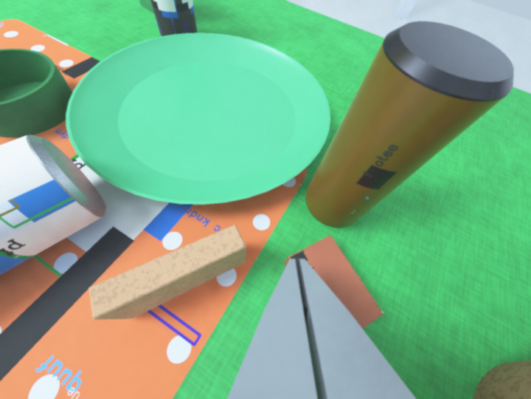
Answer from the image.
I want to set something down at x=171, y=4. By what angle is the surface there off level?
90°
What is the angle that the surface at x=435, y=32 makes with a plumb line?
90°
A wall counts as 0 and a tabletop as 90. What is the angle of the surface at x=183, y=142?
90°
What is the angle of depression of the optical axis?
60°
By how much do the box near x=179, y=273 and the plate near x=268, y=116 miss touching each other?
2.7 centimeters
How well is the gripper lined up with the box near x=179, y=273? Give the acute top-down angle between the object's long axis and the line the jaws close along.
29°
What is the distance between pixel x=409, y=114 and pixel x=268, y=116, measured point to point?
17.6 centimeters
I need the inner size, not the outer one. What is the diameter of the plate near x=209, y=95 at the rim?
25.4 centimeters
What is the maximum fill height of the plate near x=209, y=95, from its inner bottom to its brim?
1.9 centimeters
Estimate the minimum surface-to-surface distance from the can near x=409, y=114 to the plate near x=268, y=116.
1.0 centimeters
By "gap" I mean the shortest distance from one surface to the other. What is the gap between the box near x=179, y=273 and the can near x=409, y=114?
7.0 centimeters
